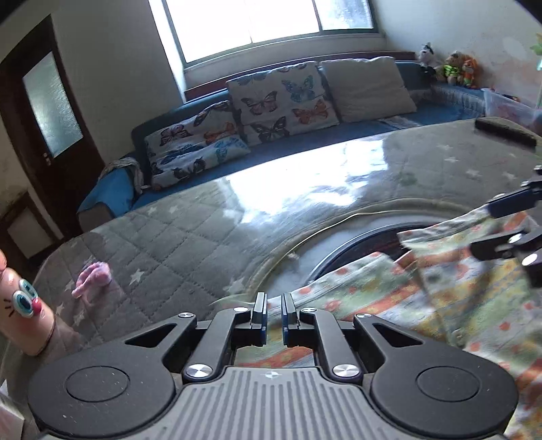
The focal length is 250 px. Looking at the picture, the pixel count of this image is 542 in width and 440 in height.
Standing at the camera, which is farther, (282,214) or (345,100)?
(345,100)

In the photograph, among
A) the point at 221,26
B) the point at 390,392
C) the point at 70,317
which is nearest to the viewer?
the point at 390,392

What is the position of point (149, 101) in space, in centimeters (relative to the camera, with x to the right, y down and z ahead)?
(-87.4, -96.7, 142.1)

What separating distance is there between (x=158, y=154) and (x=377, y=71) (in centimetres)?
155.8

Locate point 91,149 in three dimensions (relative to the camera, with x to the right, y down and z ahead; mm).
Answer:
(-1408, -696, 1483)

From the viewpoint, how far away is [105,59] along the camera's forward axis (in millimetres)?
1119

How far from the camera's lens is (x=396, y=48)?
1.77 meters

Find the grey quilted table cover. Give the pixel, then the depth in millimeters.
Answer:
(169, 237), 308 millimeters

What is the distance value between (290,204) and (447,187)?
7.83 inches

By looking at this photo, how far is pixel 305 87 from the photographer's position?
1369 mm

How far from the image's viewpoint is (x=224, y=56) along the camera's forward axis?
1790 millimetres

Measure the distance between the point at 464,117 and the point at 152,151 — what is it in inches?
81.39

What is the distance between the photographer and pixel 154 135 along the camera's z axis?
1.41 metres

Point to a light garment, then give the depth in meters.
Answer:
(390, 294), 0.174 meters

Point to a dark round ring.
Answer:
(356, 244)

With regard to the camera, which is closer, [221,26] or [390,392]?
[390,392]

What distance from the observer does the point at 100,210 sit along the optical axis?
0.99m

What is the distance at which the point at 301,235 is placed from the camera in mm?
251

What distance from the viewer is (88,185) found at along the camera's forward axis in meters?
1.78

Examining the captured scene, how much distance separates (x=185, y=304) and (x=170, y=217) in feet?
0.57
